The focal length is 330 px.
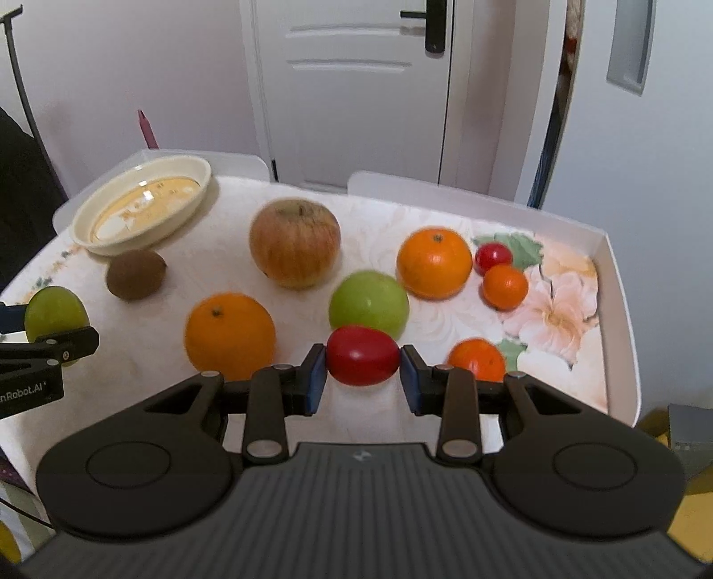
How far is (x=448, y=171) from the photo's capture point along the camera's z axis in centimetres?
120.4

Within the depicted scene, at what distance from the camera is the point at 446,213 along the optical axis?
328 millimetres

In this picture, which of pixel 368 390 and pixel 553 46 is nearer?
pixel 368 390

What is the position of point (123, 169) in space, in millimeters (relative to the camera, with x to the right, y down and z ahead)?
(-382, -167, 418)

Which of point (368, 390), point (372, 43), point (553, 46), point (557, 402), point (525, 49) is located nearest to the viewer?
point (557, 402)

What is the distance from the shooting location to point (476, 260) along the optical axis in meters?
0.28

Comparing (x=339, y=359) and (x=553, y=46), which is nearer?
(x=339, y=359)

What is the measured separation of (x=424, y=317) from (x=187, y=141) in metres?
1.18

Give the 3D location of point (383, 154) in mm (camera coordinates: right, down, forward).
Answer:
(88, -473, 1266)

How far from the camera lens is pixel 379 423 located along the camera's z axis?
0.19 metres

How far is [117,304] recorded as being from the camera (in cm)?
25.6

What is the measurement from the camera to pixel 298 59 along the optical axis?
1.09 m

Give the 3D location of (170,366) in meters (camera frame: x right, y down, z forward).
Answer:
(-0.142, 0.069, 0.213)

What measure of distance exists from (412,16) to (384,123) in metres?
0.44

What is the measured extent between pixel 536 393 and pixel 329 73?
4.284 ft

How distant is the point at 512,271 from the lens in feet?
0.79

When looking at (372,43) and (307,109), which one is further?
(307,109)

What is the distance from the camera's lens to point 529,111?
0.33 meters

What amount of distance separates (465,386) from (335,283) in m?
0.20

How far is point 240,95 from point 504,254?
1351mm

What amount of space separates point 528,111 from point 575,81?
0.09 m

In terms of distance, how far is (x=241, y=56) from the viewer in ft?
3.63

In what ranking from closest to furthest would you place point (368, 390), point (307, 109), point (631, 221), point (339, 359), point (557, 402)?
point (557, 402), point (339, 359), point (368, 390), point (631, 221), point (307, 109)
